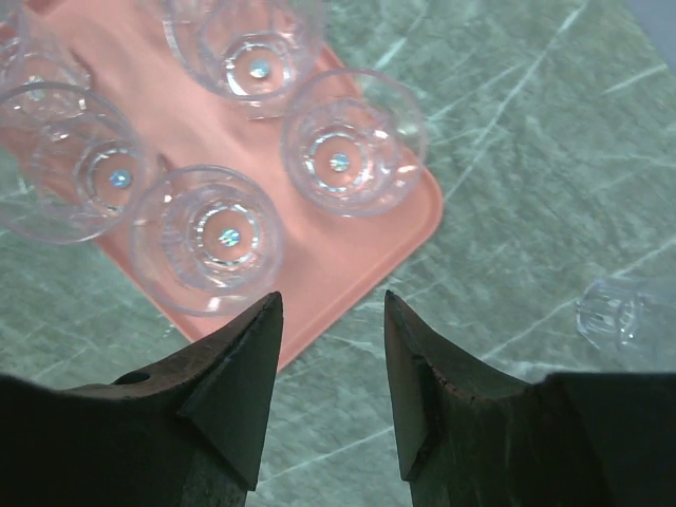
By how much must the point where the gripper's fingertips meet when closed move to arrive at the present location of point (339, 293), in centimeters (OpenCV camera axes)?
(0.0, 1.5, 18.0)

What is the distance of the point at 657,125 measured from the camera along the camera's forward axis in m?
0.359

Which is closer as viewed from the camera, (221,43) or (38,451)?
(38,451)

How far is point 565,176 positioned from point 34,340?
44.0cm

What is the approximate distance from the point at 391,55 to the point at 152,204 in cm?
21.5

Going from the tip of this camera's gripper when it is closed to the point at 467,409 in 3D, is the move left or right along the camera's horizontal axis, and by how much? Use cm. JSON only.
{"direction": "right", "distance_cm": 1.8}

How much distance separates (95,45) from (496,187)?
1.056 ft

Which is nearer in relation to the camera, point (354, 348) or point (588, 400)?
point (588, 400)

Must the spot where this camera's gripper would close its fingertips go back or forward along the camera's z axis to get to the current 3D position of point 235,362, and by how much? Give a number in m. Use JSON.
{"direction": "back", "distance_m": 0.060}

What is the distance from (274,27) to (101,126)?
0.145 meters

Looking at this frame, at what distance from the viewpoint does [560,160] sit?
0.349 metres

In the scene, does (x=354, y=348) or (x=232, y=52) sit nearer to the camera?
(x=232, y=52)

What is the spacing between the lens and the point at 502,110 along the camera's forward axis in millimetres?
339

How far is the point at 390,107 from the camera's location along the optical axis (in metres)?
0.323

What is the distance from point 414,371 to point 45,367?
33.4cm

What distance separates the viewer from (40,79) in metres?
0.289

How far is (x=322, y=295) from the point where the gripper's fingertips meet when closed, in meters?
0.180

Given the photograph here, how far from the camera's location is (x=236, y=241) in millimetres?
316

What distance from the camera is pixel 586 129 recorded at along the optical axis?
351 millimetres

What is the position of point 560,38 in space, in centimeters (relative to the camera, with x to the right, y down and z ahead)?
(17.8, -17.7, 34.1)

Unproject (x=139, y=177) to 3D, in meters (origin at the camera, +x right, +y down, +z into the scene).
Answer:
(-0.152, -0.054, 0.304)

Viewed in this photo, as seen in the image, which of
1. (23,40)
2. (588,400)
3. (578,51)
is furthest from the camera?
(578,51)

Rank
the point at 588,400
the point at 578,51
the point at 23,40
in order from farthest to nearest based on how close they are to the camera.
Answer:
1. the point at 578,51
2. the point at 23,40
3. the point at 588,400

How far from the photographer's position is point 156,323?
0.316 m

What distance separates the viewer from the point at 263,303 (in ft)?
0.431

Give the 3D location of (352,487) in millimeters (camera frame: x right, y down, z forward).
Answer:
(5, 199, 347)

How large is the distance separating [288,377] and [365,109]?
220 millimetres
